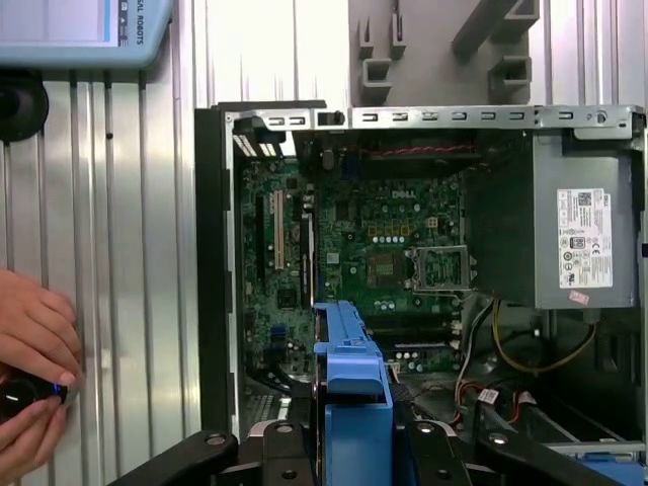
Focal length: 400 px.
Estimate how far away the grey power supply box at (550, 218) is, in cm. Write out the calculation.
True size ≈ 13.8 cm
Edges: (550, 131), (550, 308)
Size in the image = 308 - 131 = 177 px
Depth = focal length · true size / size in the image = 400 · 13.8 / 177 = 31.2 cm
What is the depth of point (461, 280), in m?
0.440
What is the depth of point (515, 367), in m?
0.415
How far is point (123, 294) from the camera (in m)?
0.467
